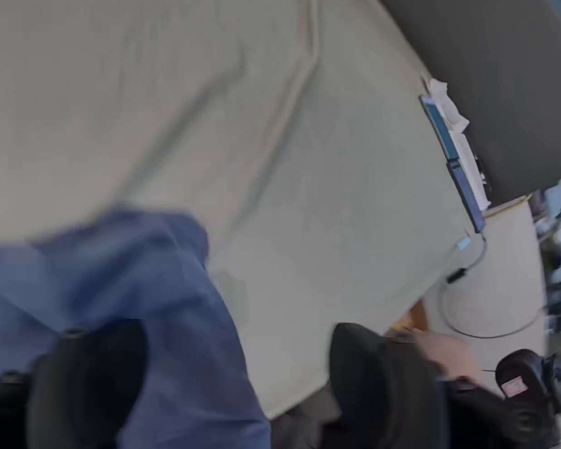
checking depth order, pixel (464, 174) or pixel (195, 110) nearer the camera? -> Pixel (195, 110)
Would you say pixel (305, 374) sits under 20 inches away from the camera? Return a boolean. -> True
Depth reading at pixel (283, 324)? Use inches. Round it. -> Roughly 8 inches
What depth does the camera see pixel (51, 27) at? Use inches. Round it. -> Roughly 6 inches
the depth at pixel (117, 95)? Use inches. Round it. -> Roughly 7 inches
